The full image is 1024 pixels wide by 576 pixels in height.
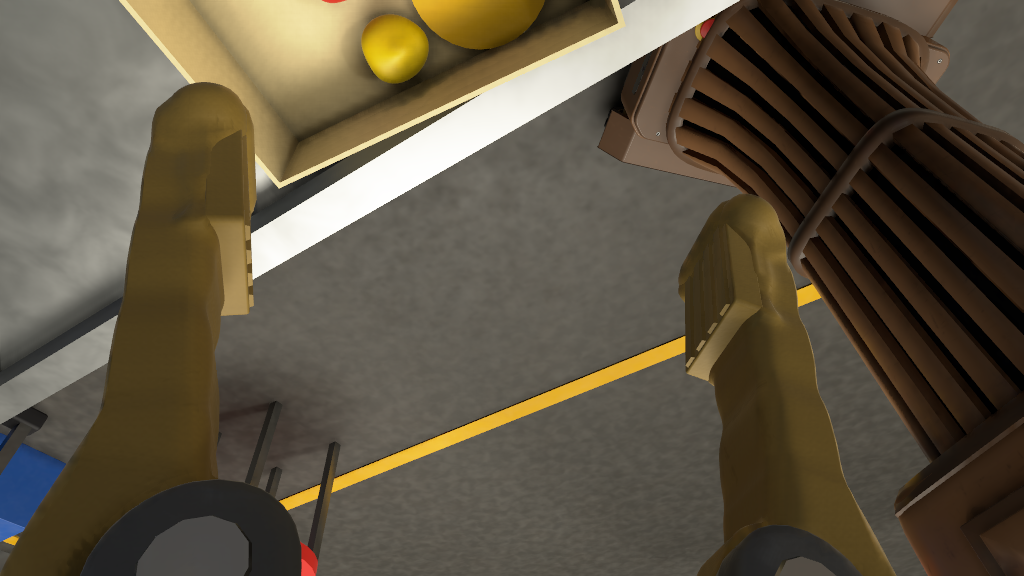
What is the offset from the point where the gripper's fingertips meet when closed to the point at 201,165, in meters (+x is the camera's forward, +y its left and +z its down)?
(-0.037, 0.047, 0.001)

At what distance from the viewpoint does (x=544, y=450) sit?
216.0 cm

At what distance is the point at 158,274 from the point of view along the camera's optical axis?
80mm

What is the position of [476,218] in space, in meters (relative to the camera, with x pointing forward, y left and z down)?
(1.461, 0.089, -0.175)

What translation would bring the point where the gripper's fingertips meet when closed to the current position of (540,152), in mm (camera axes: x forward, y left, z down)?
(1215, -71, -294)

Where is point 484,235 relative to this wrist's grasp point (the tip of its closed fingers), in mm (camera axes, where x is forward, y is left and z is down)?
(1363, 66, -114)

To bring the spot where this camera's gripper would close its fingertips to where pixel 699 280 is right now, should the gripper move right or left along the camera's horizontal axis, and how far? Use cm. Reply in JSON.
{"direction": "right", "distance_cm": 4.7}

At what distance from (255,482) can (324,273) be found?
66.3cm

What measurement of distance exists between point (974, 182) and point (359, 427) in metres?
1.83

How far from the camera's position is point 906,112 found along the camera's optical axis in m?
0.70

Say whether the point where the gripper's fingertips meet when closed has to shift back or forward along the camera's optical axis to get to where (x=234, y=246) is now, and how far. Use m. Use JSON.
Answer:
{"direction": "back", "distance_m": 0.041}

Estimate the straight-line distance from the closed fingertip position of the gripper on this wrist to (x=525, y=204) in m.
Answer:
1.32

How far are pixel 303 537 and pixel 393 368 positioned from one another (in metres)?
1.20

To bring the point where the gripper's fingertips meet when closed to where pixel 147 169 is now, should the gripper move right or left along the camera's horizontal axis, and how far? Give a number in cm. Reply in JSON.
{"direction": "left", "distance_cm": 5.5}

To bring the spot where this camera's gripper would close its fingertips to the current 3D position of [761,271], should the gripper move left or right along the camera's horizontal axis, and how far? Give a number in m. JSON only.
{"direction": "right", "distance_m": 0.055}

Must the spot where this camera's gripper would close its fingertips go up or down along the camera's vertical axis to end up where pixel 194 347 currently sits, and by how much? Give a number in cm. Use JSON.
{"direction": "down", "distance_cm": 2.9}

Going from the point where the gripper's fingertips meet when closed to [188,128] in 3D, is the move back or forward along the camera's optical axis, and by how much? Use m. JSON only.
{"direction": "back", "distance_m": 0.031}

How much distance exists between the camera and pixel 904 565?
9.975 ft

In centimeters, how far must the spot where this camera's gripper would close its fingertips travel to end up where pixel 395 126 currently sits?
21.9

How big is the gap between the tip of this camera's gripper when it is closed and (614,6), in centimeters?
20.8
